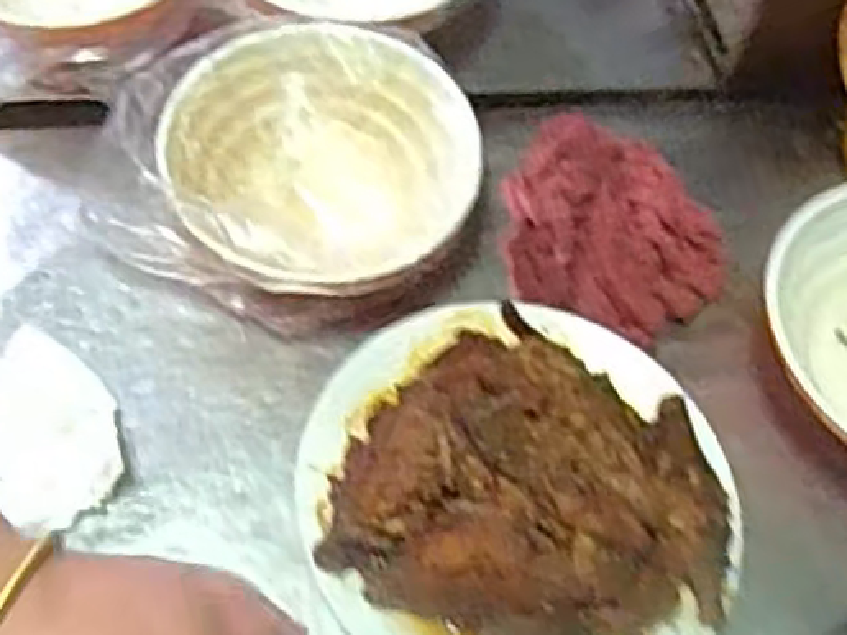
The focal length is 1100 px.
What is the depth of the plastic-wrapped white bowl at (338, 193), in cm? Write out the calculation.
Edges: (155, 167), (485, 167)
Real size ~ 19.9 cm
Size in the image = 485 - 155 = 330 px
Depth = focal length * real size / size in the image = 1100 * 19.9 / 330 = 66.3 cm
